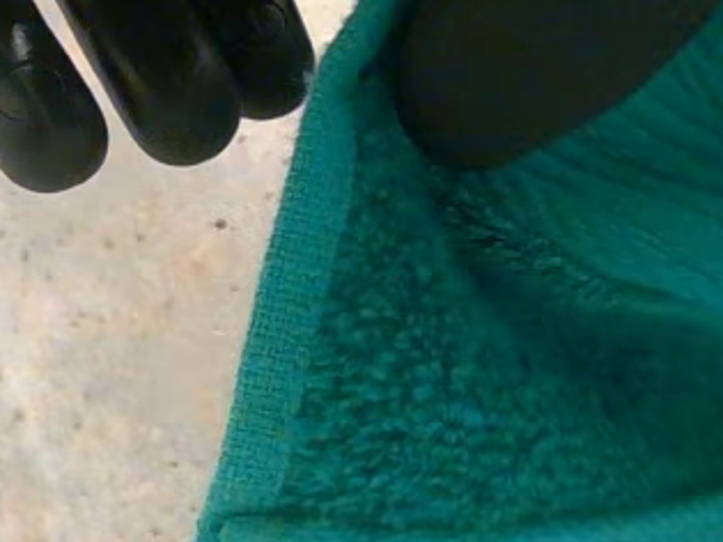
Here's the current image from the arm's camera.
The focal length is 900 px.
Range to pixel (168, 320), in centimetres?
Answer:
62.6 centimetres
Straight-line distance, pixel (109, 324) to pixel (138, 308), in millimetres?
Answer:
24 millimetres
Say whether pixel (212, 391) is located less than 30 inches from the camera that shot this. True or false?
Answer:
true
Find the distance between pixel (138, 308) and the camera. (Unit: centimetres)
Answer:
63.2 centimetres
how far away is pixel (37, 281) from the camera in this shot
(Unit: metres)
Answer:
0.654 metres
